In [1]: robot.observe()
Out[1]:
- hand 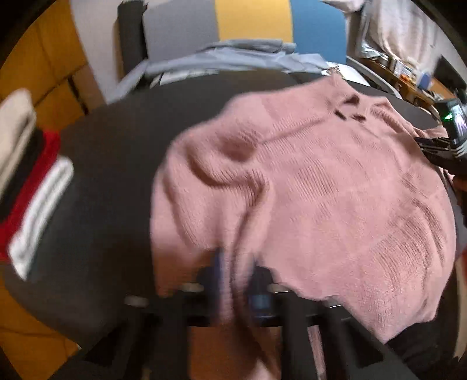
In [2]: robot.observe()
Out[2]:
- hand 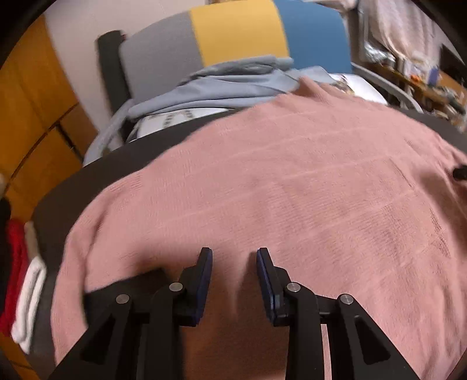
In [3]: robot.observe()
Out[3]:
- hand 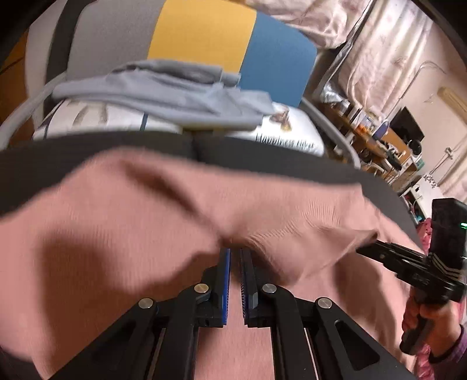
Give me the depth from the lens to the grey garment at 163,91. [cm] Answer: Approximately 41.8 cm.
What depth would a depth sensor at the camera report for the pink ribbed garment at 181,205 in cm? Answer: It's roughly 14.3 cm from the lens.
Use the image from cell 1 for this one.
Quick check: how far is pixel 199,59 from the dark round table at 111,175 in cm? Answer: Estimated: 65.5 cm.
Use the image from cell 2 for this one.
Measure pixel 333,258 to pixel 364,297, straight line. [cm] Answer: The distance is about 4.3 cm.
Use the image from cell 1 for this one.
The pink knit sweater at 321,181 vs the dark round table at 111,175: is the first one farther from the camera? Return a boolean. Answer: False
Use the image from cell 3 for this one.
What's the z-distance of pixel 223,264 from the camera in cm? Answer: Somewhere near 9.8 cm.
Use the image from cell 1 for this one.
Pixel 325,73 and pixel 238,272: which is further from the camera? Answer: I'd go with pixel 325,73.
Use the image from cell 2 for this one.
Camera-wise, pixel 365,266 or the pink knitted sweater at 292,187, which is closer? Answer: Pixel 365,266, by the look of it.
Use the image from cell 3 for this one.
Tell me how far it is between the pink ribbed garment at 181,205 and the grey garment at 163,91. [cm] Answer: Around 45.7 cm.
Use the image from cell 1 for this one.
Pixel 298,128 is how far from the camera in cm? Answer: Pixel 298,128 sits about 19.4 cm away.
